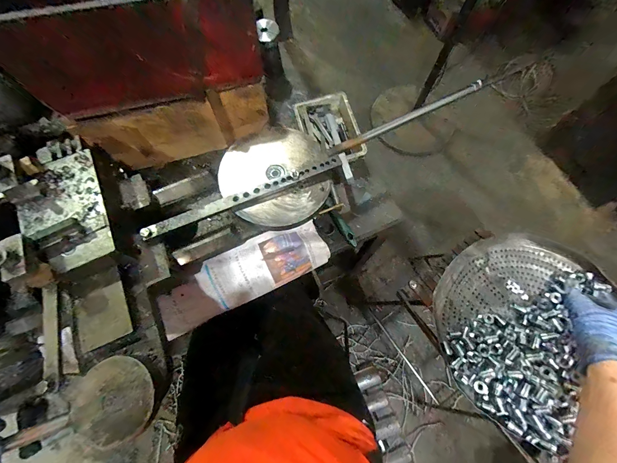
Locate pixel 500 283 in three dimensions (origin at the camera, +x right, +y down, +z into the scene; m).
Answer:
(0.417, 0.114, 0.600)

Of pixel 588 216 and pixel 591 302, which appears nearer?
pixel 591 302

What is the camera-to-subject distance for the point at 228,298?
0.541 meters

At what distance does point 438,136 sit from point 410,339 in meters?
1.026

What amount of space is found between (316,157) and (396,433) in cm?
57.7

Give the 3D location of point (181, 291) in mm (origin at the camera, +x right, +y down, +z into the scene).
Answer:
(-237, 113, 514)

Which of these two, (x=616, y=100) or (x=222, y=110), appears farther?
(x=616, y=100)

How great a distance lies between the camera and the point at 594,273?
0.566 m

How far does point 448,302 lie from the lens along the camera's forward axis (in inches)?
22.98

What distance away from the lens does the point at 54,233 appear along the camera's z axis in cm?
36.0

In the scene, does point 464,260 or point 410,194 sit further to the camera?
point 410,194

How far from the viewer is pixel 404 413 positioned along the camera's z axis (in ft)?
3.534

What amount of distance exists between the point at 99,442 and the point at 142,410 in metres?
0.054

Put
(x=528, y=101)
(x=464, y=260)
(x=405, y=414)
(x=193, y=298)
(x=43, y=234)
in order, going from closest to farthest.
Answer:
1. (x=43, y=234)
2. (x=193, y=298)
3. (x=464, y=260)
4. (x=405, y=414)
5. (x=528, y=101)

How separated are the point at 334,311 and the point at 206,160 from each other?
85.4 cm

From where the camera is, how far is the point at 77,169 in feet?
1.343

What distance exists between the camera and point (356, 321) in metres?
1.209

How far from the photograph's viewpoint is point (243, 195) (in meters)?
0.444

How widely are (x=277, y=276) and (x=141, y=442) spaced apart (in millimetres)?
1074

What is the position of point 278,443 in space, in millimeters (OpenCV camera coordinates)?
(-36, 255, 332)

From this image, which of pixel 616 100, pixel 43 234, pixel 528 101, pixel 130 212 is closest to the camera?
pixel 43 234

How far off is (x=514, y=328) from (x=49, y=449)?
158.0 cm

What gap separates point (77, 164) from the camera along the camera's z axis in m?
0.412
